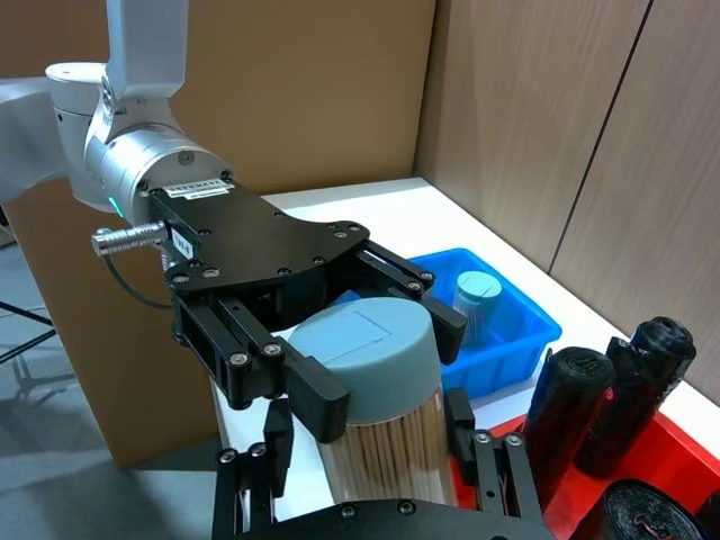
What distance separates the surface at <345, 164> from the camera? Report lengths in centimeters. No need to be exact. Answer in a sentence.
The surface at <345, 164> sits about 86 centimeters away.
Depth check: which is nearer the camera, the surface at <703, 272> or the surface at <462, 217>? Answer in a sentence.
The surface at <703, 272> is nearer.
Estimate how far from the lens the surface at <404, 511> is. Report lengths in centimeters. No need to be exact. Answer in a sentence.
It's 11 centimeters away.
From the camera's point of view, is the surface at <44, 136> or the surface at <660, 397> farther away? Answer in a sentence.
The surface at <660, 397> is the more distant one.
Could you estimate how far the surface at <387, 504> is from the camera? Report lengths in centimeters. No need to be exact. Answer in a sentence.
I'd estimate 11 centimeters.
